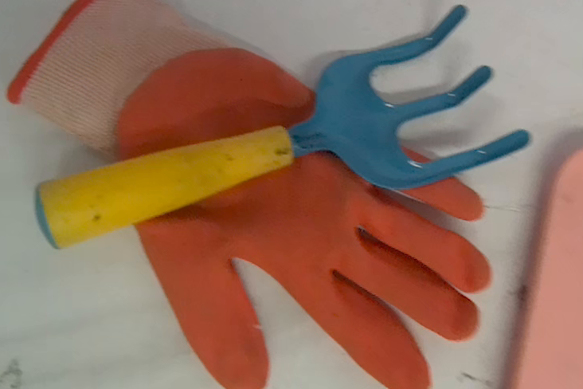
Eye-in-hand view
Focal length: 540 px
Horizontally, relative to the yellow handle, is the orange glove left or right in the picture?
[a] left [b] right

[b] right

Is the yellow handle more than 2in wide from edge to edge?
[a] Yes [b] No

[b] No

